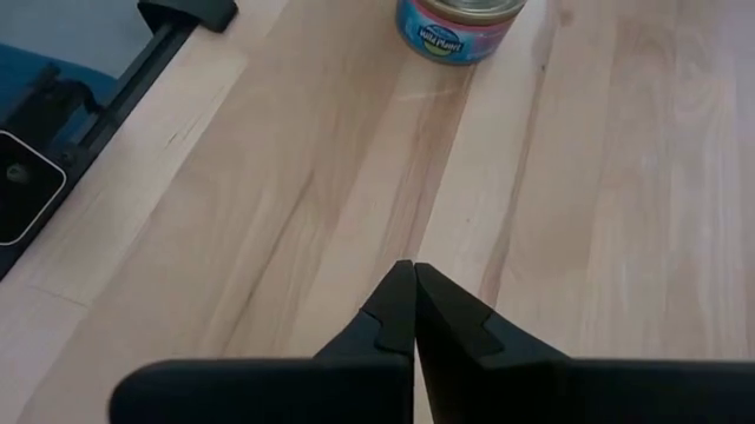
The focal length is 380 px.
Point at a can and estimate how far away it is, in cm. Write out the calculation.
Location: (454, 30)
Edge pixels: (400, 32), (506, 32)
Apparent size = 506 - 400 = 106 px
Real size ≈ 7.0 cm
Distance = focal length × real size / apparent size = 380 × 7.0 / 106 = 25.1 cm
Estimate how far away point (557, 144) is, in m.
0.247
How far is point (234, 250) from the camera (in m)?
0.197
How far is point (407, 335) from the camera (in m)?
0.066
